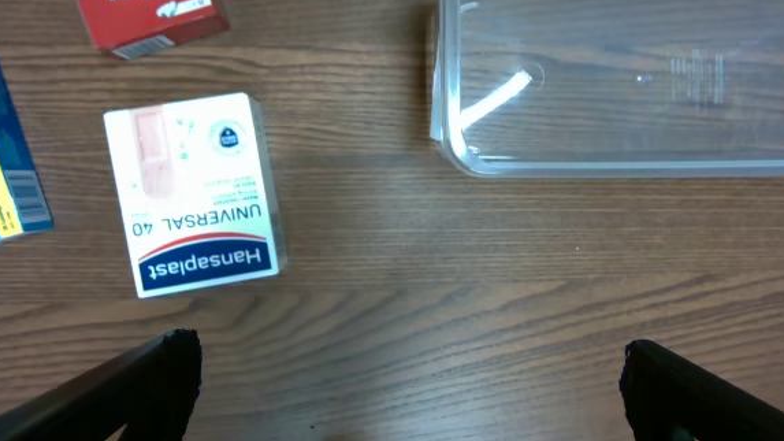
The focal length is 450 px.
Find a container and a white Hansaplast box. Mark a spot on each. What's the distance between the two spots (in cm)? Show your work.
Container: at (636, 65), depth ≈ 31.1 cm
White Hansaplast box: at (186, 144), depth ≈ 25.1 cm
Gap in the image plane ≈ 29.3 cm
Depth gap = 31.1 − 25.1 = 6.0 cm
Distance = √(gap in the image plane² + depth gap²) = √(29.3² + 6.0²) = 29.9 cm
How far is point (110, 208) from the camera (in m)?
0.280
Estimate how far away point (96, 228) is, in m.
0.279
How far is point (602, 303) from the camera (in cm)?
31.7
